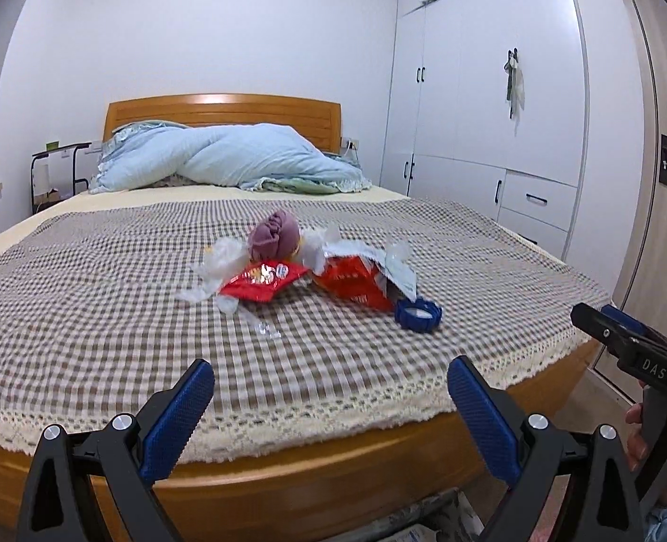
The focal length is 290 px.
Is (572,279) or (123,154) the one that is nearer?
(572,279)

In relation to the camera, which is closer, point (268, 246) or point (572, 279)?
point (268, 246)

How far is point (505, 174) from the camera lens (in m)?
1.26

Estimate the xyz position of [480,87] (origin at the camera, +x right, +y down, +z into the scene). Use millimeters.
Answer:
(842, -1053, 1274)

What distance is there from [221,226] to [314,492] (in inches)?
20.69

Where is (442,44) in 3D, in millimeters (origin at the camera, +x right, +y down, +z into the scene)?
(752, -1565, 1459)

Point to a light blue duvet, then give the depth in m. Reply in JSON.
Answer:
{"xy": [238, 159], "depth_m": 1.190}

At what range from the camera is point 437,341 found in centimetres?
28.0

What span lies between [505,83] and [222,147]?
58.75 inches

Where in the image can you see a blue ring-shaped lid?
(418, 316)

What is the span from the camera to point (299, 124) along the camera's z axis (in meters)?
1.95

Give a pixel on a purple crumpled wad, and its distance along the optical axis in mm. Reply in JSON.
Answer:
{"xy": [273, 234], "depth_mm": 367}

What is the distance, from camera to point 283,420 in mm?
180

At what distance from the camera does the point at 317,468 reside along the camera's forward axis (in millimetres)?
176

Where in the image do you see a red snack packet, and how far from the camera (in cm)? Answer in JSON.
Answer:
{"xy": [264, 281], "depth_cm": 31.3}

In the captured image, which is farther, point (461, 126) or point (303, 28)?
point (303, 28)

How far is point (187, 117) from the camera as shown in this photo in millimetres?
1634

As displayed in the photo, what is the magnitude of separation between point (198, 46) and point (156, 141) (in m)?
0.95

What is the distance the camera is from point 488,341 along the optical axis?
0.29 meters

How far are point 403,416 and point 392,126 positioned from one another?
7.926 feet

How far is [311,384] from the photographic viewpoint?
0.674 feet

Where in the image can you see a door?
(665, 164)
